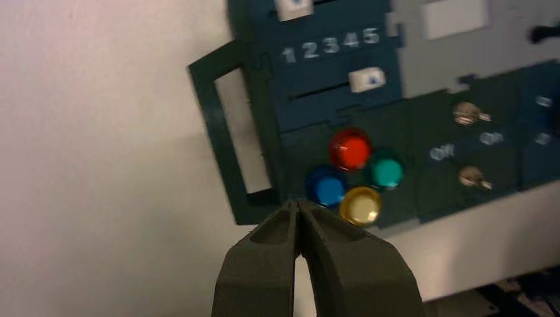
Between the point at <465, 181> and the point at <193, 286>, the greater distance from the camera belongs to the point at <193, 286>.
The round buttons near <329, 189> lies at roughly twenty-one centimetres from the camera.
Of the two, the point at <164, 56> and the point at <339, 293>, the farther is the point at <164, 56>.
